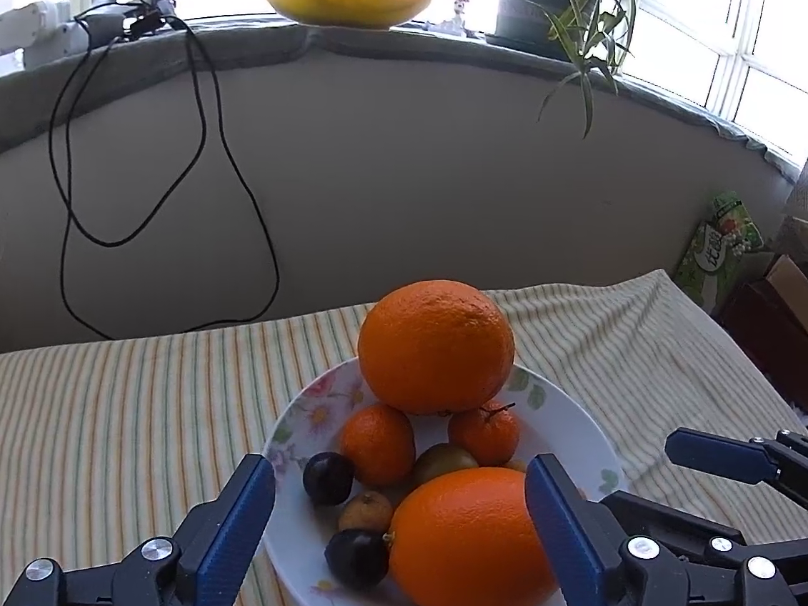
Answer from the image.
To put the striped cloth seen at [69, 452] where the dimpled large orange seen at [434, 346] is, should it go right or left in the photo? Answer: right
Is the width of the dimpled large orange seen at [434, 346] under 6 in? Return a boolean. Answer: true
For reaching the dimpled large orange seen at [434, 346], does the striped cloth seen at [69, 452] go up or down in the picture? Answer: up
